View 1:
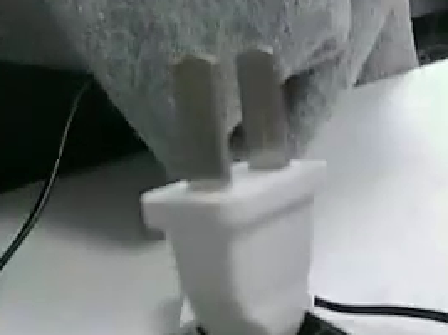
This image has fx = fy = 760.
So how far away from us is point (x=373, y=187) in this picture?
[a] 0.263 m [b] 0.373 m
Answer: b
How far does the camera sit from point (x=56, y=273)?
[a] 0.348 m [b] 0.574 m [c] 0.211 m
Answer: a
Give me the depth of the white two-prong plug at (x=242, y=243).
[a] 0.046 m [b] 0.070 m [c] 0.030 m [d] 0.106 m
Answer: d
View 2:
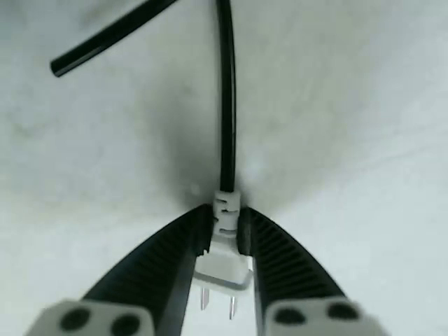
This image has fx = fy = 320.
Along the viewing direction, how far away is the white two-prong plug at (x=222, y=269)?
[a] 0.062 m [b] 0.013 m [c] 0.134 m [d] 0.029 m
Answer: c
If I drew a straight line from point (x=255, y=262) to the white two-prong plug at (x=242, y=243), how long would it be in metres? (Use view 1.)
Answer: 0.004 m.
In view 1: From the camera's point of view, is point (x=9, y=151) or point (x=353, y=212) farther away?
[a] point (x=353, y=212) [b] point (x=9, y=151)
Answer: b
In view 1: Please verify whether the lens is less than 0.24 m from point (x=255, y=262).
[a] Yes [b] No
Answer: a
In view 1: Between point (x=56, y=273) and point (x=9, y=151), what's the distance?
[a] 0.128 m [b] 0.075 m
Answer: a
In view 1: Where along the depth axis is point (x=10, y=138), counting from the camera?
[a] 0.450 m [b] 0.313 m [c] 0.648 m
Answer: a
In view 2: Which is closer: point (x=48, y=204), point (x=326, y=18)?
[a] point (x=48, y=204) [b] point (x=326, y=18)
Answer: b
